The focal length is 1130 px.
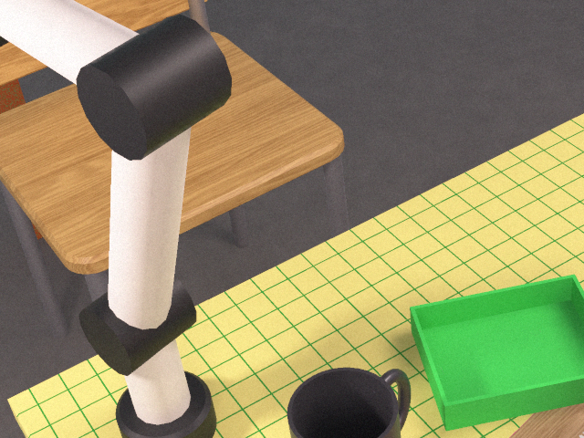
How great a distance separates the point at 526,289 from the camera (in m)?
0.966

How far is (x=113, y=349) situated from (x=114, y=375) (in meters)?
0.167

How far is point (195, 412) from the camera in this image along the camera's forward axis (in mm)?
892

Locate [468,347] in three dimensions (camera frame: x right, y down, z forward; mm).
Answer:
(149, 108, 954)

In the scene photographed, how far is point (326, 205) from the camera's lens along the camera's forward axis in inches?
87.35

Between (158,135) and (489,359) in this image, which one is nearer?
(158,135)

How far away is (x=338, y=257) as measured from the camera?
3.492 ft

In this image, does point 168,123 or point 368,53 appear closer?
point 168,123

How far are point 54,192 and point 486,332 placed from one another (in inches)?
31.69

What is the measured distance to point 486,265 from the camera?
1032 mm

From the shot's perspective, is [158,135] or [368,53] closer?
[158,135]

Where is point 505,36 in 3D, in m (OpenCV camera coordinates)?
(0.495, -0.424, 2.616)

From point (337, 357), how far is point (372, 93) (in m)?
1.588

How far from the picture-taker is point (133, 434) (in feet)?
2.900

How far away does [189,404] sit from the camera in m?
0.899

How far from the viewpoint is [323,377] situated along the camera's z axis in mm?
817

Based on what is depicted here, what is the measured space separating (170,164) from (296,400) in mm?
226

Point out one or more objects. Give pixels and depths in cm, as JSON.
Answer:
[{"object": "mug", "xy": [349, 404], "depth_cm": 84.0}]
